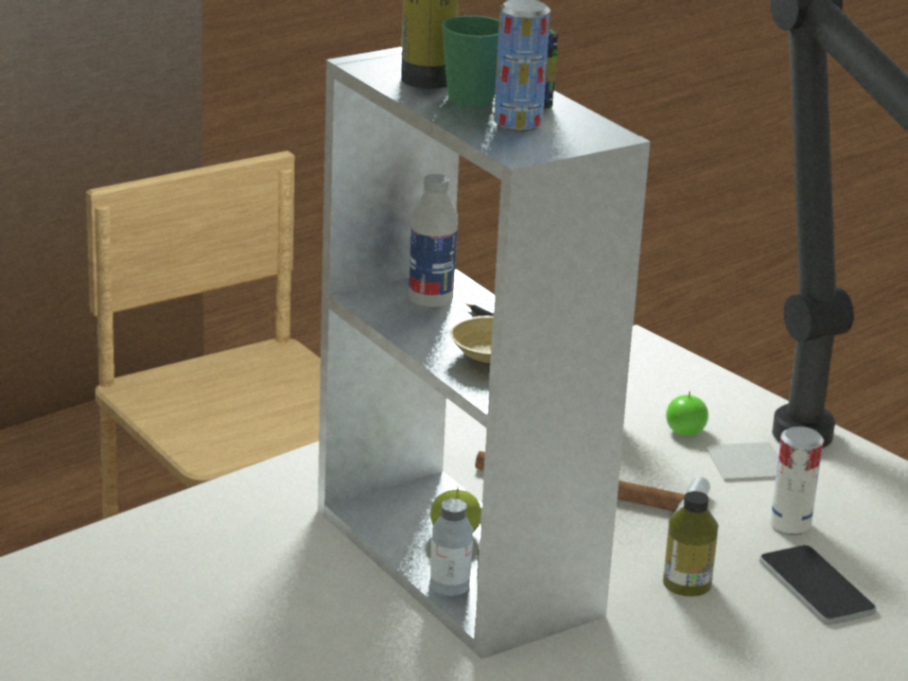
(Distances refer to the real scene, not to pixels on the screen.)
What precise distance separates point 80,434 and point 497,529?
2.543 m

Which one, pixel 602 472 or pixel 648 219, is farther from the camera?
pixel 648 219

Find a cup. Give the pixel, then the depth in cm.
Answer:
[471, 59], 236.7 cm

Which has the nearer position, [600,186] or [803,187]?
[600,186]

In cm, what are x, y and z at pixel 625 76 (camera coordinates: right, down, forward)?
(56.6, -87.1, 714.3)

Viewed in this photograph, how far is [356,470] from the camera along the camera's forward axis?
9.089 ft

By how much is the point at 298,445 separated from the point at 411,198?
131.2cm

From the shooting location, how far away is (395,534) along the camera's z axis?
2.708 meters

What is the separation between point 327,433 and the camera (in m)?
2.719

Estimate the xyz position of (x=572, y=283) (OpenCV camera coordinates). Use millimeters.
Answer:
(128, -62, 2347)

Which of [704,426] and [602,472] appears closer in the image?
[602,472]

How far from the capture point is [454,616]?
2.551 meters

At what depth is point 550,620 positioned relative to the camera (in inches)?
100.18

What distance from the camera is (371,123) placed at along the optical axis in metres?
2.565

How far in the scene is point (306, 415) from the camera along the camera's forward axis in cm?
398.4

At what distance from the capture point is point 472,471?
9.496ft

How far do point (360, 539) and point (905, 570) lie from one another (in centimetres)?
68.4

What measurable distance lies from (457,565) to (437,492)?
24.6cm
